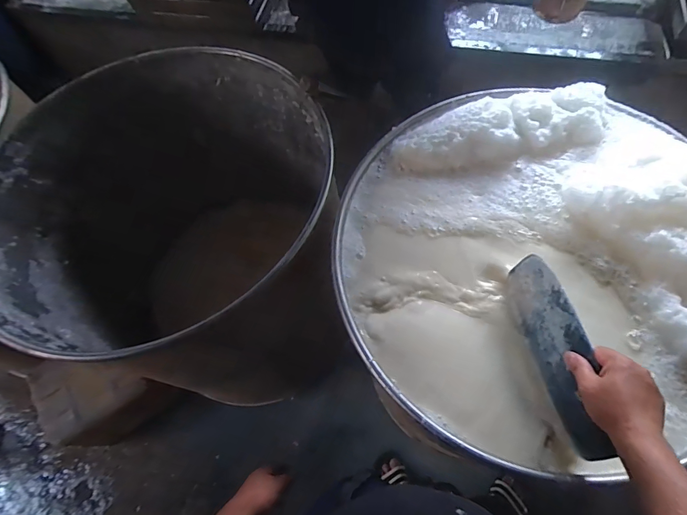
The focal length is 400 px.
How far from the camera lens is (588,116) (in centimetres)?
79.0

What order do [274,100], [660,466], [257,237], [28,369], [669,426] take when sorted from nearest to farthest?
[660,466], [669,426], [274,100], [28,369], [257,237]

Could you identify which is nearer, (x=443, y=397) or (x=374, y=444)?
(x=443, y=397)

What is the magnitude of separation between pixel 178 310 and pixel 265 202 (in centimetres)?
53.4

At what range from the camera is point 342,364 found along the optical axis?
1344 mm

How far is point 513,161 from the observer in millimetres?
820

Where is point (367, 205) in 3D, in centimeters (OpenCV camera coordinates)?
(5.3, -10.9, 84.2)

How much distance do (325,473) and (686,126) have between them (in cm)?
183.2

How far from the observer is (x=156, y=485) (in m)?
1.282

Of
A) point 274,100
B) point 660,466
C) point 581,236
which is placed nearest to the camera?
point 660,466

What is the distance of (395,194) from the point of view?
851 millimetres

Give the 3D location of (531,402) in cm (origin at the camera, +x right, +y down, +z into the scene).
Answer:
(31.8, 24.4, 64.4)

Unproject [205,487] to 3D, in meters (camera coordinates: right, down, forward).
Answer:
(-0.418, 0.710, 1.278)

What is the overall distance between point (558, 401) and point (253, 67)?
1.027 meters

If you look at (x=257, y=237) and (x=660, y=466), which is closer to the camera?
(x=660, y=466)

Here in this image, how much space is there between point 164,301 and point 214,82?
783mm

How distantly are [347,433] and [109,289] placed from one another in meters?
0.865

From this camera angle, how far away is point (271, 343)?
1.213 m

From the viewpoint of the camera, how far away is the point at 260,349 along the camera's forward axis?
119.5 centimetres

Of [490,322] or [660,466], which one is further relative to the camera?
[490,322]

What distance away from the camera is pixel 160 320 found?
152.5cm

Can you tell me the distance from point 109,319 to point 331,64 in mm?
1033

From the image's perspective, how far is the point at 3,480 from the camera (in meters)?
1.254
